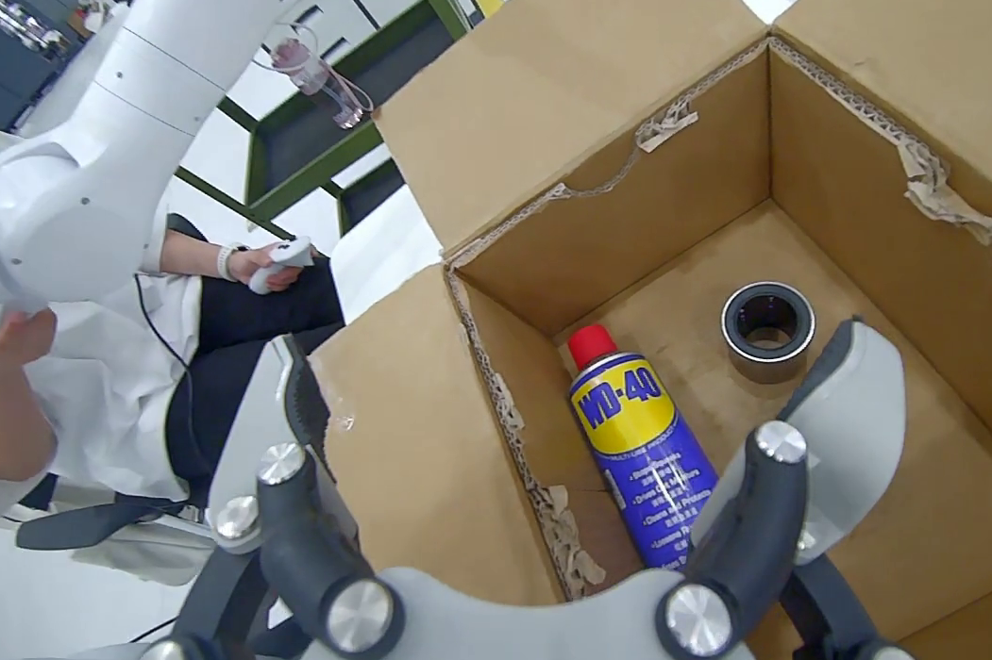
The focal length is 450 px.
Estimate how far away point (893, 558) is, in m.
0.253
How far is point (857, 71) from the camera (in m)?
0.204
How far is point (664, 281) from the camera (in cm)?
38.1
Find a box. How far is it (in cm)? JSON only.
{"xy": [903, 109], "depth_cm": 18.9}
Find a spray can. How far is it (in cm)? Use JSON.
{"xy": [636, 440], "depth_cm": 27.8}
